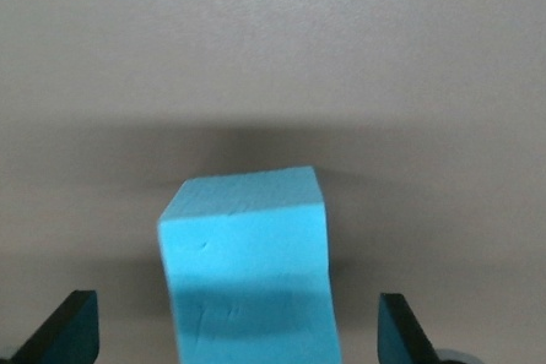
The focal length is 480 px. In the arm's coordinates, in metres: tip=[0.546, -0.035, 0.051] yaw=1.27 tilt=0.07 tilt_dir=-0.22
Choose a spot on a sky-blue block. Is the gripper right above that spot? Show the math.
Sky-blue block: at (243, 235)
Going straight down, the gripper lands at: (240, 303)
Offset right in the image ≈ 0.001 m
Offset up in the image ≈ 0.023 m
Image right, in the arm's axes = (cos(yaw), sin(yaw)) = (cos(1.27), sin(1.27)) = (0.296, 0.955)
Image up, in the arm's axes = (-sin(yaw), cos(yaw)) = (-0.955, 0.296)
Move = offset right × image right + offset up × image up = 0.001 × (0.296, 0.955) + 0.023 × (-0.955, 0.296) = (-0.022, 0.008) m
Target = tip + move = (0.546, -0.035) + (-0.022, 0.008) = (0.524, -0.027) m
Length of the move = √((-0.022)² + 0.008²) = 0.023 m
Lined up (within 0.02 m)? 0.023 ≥ 0.02, so no
